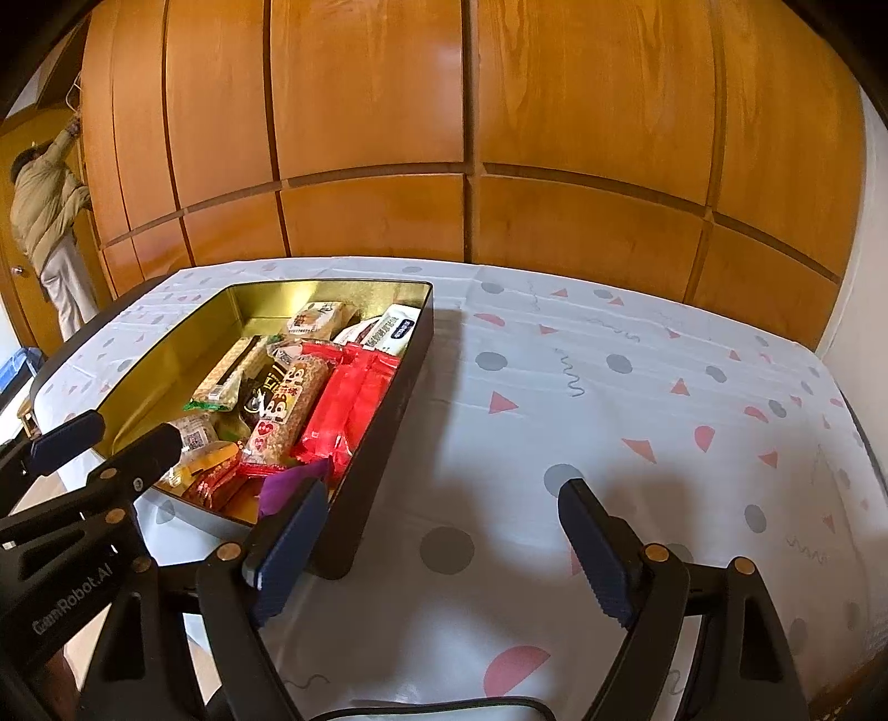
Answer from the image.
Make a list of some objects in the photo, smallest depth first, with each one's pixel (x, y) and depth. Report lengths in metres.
- clear plastic snack packet: [197, 431], 0.198 m
- clear plastic snack packet: [268, 447], 0.198 m
- red snack packet: [344, 411], 0.233 m
- black snack packet: [259, 396], 0.240 m
- clear plastic snack packet: [220, 390], 0.246 m
- white snack packet: [391, 334], 0.317 m
- white snack packet: [357, 333], 0.323 m
- clear plastic snack packet: [321, 320], 0.337 m

